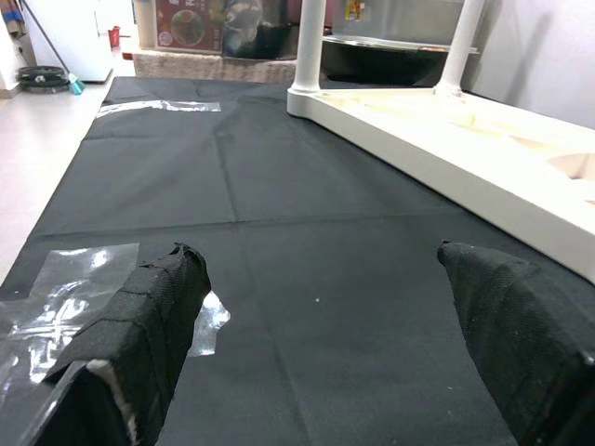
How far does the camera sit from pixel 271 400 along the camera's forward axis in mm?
179

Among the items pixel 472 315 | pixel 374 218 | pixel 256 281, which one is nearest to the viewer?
pixel 472 315

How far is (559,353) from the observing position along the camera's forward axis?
0.205 feet

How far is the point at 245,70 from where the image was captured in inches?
45.01

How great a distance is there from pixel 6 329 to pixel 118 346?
0.629 feet

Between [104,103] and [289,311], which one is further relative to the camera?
[104,103]

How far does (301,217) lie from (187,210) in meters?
0.097

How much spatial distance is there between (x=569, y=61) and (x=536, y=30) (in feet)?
0.380

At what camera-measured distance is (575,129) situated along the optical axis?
54.7 cm

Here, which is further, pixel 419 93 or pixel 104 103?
pixel 419 93

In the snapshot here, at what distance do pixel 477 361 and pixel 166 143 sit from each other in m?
0.435

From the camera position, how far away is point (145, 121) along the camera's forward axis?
514mm

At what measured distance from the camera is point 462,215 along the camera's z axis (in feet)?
1.186

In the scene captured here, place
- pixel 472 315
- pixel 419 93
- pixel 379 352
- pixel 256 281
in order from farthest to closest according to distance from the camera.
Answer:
pixel 419 93, pixel 256 281, pixel 379 352, pixel 472 315

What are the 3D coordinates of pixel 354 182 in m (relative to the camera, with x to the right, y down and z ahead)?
(0.054, -0.045, 0.401)

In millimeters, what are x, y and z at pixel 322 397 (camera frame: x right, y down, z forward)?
(9, 83, 184)

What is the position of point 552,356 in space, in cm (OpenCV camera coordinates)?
(4.2, 2.2, 6.4)

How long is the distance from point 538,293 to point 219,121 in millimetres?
518

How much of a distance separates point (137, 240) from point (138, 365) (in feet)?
0.762

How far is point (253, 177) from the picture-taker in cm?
38.7

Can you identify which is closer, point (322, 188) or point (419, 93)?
point (322, 188)

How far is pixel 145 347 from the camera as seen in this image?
69 mm

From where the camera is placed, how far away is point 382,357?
208 millimetres
